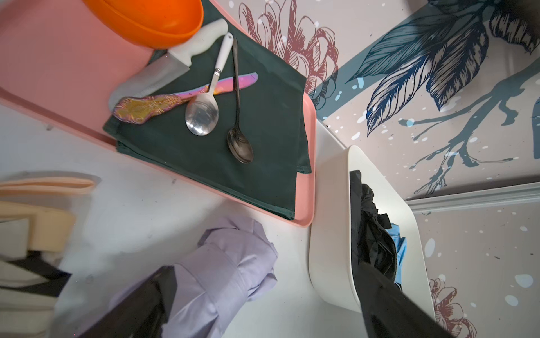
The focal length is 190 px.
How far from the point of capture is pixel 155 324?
0.08 m

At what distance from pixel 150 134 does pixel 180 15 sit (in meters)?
0.13

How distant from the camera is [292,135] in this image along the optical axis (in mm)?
334

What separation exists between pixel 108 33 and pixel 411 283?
27.28 inches

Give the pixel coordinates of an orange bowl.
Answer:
[146, 20]

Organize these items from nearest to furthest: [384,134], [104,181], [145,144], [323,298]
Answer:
[104,181], [145,144], [323,298], [384,134]

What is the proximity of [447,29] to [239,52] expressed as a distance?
1.195ft

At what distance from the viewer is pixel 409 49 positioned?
36.5 cm

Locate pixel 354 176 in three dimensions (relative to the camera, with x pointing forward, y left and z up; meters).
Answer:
(0.333, -0.154, -0.018)

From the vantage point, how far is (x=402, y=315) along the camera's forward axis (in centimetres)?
6.5

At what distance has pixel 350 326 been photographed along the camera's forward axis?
12.98 inches

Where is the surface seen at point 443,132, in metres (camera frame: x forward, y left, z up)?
(0.513, -0.479, 0.082)

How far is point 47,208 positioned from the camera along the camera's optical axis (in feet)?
0.39

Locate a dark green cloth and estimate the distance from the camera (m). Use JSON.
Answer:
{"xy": [263, 131], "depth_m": 0.296}

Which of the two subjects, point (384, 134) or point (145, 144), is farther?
point (384, 134)

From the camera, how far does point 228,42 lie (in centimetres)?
28.4

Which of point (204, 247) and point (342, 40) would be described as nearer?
point (204, 247)

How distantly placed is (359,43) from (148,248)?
0.45 meters

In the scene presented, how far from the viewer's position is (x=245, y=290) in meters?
0.16

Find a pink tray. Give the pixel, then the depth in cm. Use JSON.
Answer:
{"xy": [58, 59], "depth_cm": 15.8}
